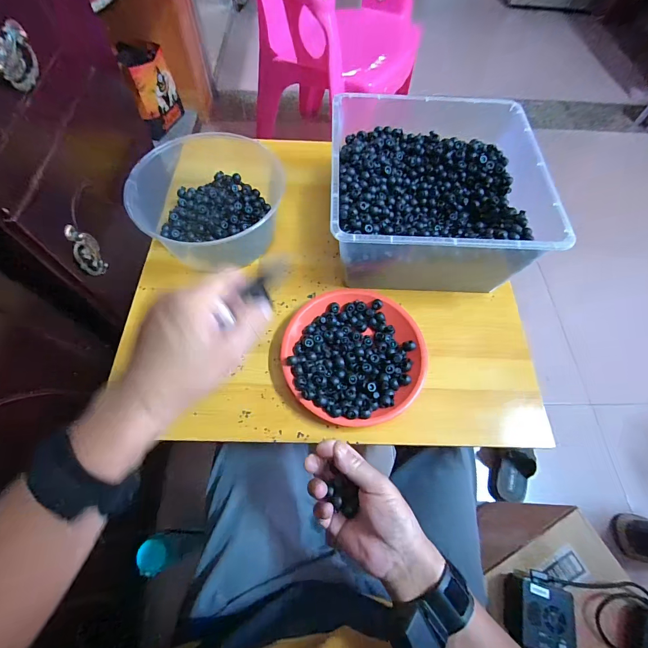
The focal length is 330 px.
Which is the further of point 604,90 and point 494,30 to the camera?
point 494,30

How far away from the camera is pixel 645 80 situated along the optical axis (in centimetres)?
137.4

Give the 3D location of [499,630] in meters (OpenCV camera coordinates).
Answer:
(0.160, 0.280, 0.304)

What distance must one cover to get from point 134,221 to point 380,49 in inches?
39.84

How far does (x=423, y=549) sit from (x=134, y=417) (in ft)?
0.920

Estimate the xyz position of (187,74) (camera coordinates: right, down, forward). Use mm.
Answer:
(-501, -913, 1221)

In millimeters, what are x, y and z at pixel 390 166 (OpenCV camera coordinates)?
(103, -246, 520)

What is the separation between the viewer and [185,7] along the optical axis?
1081 mm

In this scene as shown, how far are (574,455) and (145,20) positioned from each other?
191.8 cm

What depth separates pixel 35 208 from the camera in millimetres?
382

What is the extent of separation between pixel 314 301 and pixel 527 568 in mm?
533

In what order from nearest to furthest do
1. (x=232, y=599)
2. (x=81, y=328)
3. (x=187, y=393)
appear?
1. (x=187, y=393)
2. (x=232, y=599)
3. (x=81, y=328)

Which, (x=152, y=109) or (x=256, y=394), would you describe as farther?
(x=152, y=109)

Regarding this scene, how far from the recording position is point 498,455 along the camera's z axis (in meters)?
0.848

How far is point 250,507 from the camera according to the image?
442 mm

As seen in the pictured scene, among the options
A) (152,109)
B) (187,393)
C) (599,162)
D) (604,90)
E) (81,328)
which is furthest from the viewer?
(599,162)

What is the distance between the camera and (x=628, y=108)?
1.341 m

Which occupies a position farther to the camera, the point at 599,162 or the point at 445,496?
the point at 599,162

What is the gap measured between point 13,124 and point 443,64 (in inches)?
89.30

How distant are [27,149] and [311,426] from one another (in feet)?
1.493

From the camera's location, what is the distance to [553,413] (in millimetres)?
1090

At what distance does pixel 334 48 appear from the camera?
0.802 metres

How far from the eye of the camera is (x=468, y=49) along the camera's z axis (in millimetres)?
1810
